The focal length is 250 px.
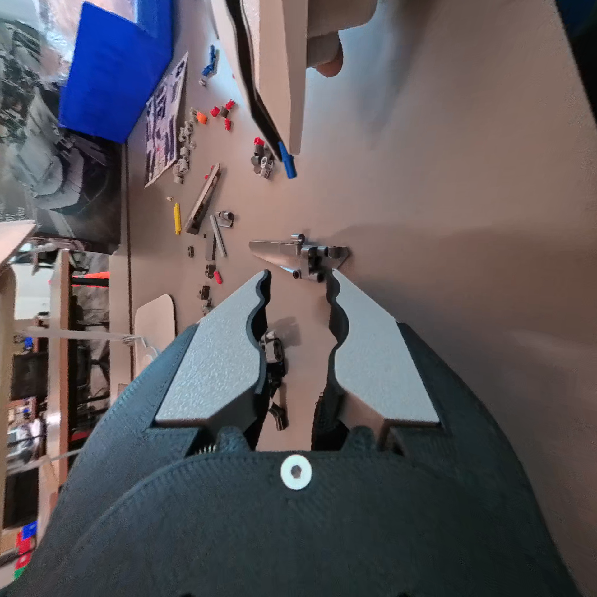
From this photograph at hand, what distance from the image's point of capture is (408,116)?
5.55 inches

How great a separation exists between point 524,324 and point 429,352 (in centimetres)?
5.9

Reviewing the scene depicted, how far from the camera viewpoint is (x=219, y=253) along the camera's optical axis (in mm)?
270

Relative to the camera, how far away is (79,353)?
110.30 inches

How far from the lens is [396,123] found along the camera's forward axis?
14.5 cm

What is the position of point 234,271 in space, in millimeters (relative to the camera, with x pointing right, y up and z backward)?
(-64, 27, -251)

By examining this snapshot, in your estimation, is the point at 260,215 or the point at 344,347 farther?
the point at 260,215

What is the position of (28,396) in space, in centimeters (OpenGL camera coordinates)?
(-269.9, -97.6, -250.0)

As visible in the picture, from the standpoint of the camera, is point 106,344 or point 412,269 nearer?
point 412,269

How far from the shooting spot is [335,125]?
0.17m

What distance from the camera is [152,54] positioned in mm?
362

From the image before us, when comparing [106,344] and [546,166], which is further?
[106,344]

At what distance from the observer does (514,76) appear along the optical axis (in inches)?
4.34

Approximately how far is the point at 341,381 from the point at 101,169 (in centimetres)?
69.2

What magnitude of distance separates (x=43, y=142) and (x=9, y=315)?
39.7 cm

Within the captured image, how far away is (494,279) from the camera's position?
4.47 inches

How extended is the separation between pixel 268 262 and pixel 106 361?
3.93 meters
